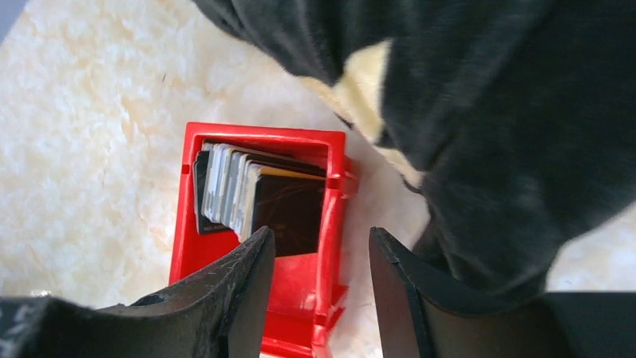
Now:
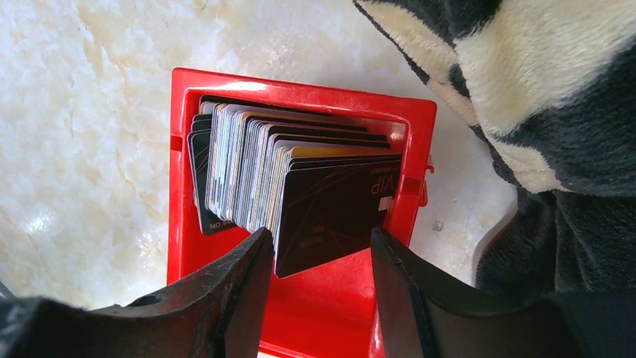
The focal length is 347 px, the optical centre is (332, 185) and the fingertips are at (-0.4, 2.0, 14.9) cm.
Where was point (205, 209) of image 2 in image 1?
[201, 215]
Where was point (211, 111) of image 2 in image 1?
[209, 148]
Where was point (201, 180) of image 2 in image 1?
[200, 194]
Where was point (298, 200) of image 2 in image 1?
[264, 201]
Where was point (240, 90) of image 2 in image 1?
[229, 133]
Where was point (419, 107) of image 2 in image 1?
[335, 135]
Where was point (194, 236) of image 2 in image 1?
[192, 236]
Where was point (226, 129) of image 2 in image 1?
[218, 158]
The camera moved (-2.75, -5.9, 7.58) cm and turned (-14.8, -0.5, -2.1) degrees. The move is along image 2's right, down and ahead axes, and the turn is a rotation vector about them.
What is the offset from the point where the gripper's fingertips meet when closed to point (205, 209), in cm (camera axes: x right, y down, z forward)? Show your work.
Same point in image 1: (201, 215)
Lens distortion: small
Without the rotation = (201, 215) rotated by (14.8, 0.5, 2.1) degrees = (203, 120)
Disparity in y = 120 - 209 = -89 px
Pixels from centre = 120 - 185 = -65 px
Depth = (focal length · move down - pixels from centre · move ahead) / disparity = (347 · (-5.9) - (-65) · 7.58) / (-89) = (-2047.3 - (-492.7)) / (-89) = -1554.6 / (-89) = 17.5 cm
Right of the camera = (x - centre x) · depth / focal length = (205 - 332) · 17.5 / 347 = -6.4 cm
Down from the camera = (y - centre y) · depth / focal length = (209 - 185) · 17.5 / 347 = 1.2 cm
From the fingertips = (right, down, depth) - fingertips = (-6.4, 1.2, 17.5) - (-0.4, 2.0, 14.9) = (-6.0, -0.8, 2.6) cm
Would the fingertips close on that exact spot? no
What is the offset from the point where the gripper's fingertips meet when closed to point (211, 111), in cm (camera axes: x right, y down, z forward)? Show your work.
Same point in image 1: (209, 148)
Lens distortion: small
Without the rotation = (209, 148) rotated by (14.8, 0.5, 2.1) degrees = (208, 48)
Disparity in y = 48 - 111 = -63 px
Pixels from centre = 48 - 185 = -137 px
Depth = (focal length · move down - pixels from centre · move ahead) / disparity = (347 · (-5.9) - (-137) · 7.58) / (-63) = (-2047.3 - (-1038.46)) / (-63) = -1008.84 / (-63) = 16.0 cm
Right of the camera = (x - centre x) · depth / focal length = (211 - 332) · 16.0 / 347 = -5.6 cm
Down from the camera = (y - centre y) · depth / focal length = (111 - 185) · 16.0 / 347 = -3.4 cm
From the fingertips = (right, down, depth) - fingertips = (-5.6, -3.4, 16.0) - (-0.4, 2.0, 14.9) = (-5.2, -5.4, 1.1) cm
Would the fingertips close on that exact spot? no
